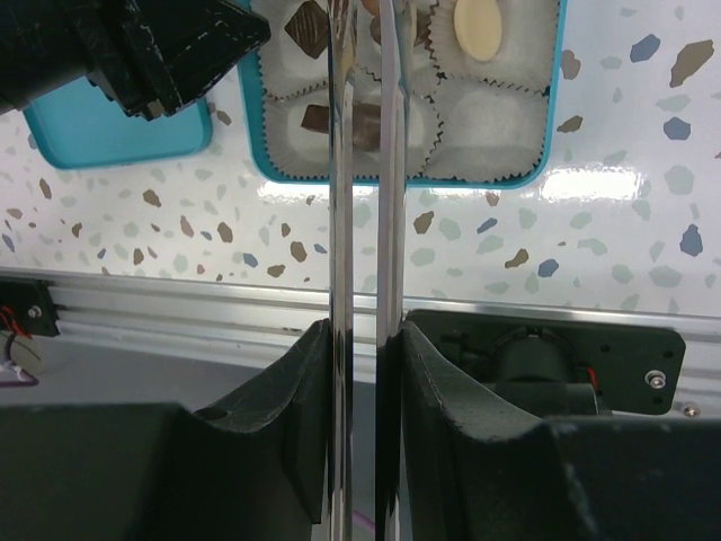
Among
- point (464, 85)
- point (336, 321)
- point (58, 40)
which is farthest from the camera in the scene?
point (464, 85)

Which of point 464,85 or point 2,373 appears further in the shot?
point 2,373

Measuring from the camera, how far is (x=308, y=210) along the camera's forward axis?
35.7cm

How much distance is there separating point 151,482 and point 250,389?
5.5 centimetres

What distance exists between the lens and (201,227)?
39.6 cm

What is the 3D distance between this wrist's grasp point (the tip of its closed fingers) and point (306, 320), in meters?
0.259

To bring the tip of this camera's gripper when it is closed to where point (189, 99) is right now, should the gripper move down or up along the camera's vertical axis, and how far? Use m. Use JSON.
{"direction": "up", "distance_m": 0.113}

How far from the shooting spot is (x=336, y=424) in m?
0.129

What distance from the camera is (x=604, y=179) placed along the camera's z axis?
28.6 cm

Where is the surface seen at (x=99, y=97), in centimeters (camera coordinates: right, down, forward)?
(-22.8, -15.2, 37.0)

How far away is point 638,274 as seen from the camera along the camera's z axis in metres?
0.303

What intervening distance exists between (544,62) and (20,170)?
1.579ft

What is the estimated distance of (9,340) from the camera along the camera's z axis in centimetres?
55.2

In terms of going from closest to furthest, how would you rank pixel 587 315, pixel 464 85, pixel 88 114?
pixel 464 85
pixel 587 315
pixel 88 114

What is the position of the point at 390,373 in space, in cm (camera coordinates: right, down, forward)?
(0.6, 2.8, 12.7)

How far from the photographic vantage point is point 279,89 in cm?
30.0

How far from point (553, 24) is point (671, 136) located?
0.324 ft

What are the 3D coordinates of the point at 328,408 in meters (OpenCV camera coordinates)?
(-0.011, 0.036, 0.121)

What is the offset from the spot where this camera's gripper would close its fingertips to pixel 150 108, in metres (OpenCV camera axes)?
(-0.108, -0.102, 0.069)

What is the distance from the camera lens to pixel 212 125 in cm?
35.2

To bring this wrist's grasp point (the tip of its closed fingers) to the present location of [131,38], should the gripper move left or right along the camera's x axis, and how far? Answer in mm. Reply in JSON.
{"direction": "left", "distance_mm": 107}

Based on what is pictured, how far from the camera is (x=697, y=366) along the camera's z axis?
0.315m

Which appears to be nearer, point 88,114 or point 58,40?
point 58,40

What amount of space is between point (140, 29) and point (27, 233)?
0.378 m

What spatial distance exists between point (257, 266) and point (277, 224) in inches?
1.87

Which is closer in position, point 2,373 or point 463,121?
point 463,121

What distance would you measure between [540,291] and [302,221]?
19.3 centimetres
